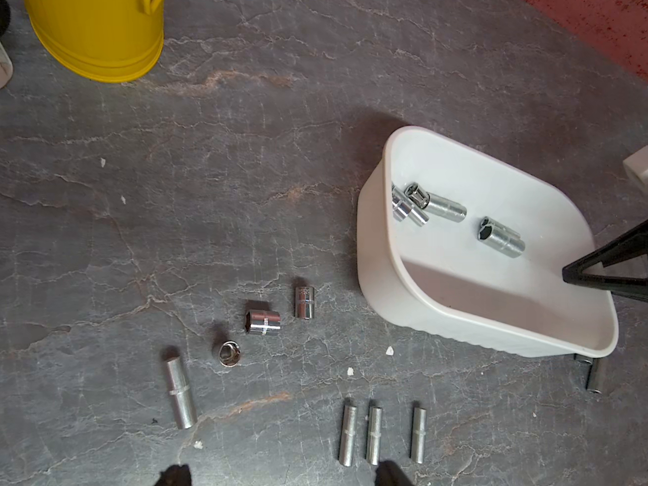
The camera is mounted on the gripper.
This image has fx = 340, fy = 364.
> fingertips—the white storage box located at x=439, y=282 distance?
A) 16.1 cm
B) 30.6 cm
B) 30.6 cm
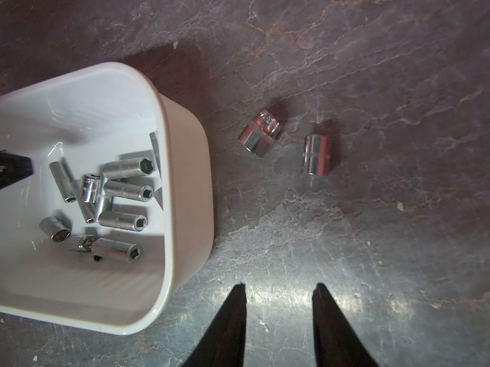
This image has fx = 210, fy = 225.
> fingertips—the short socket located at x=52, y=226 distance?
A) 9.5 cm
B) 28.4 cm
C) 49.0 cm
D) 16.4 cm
B) 28.4 cm
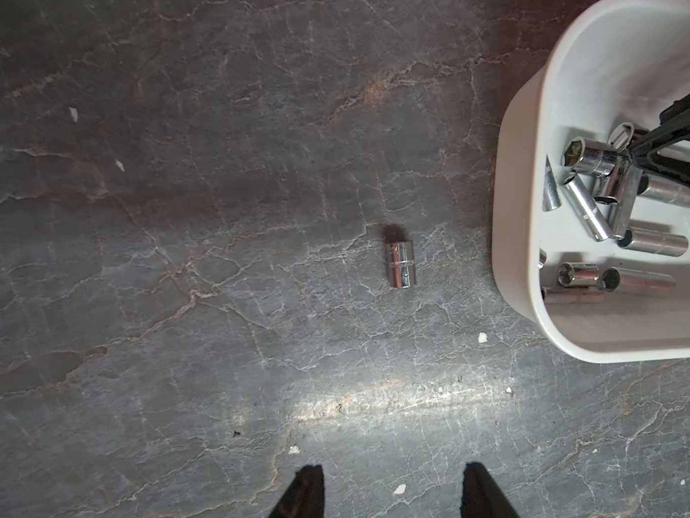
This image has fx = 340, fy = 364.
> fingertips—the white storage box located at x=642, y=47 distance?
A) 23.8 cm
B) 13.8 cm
A) 23.8 cm
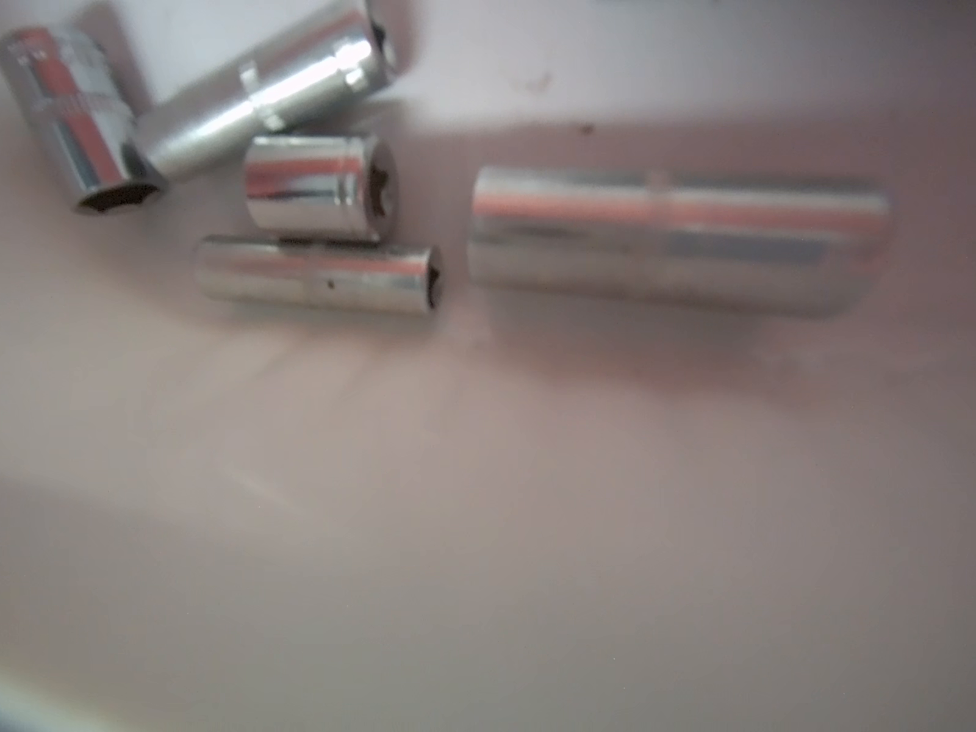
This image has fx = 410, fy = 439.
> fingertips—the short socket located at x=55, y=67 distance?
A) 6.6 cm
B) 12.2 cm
B) 12.2 cm
